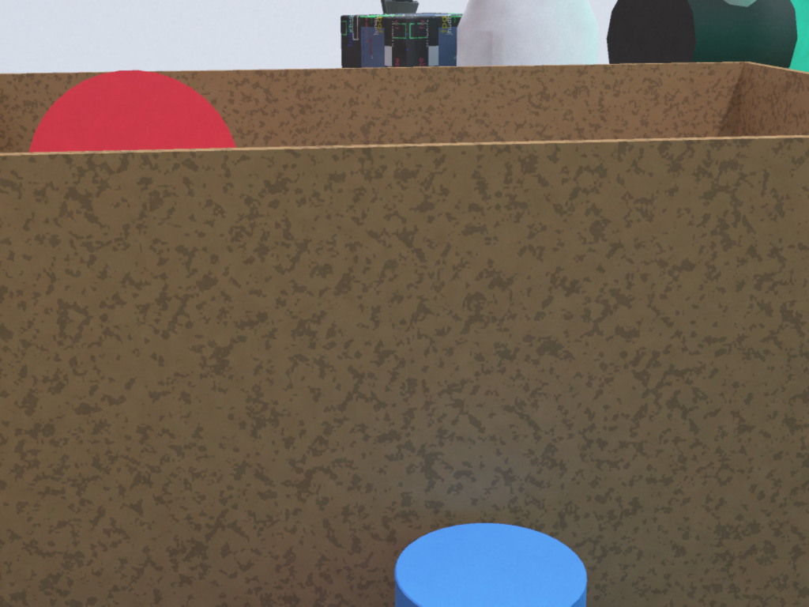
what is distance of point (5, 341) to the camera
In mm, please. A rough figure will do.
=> 276 millimetres.
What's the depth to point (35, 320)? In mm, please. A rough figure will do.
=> 275 millimetres.
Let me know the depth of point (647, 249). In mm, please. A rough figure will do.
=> 286 millimetres.
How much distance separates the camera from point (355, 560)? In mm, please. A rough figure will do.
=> 305 millimetres.
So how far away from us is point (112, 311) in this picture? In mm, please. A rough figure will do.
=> 276 millimetres.
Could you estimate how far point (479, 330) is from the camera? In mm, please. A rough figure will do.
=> 288 millimetres.
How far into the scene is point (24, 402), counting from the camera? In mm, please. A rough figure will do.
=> 281 millimetres.
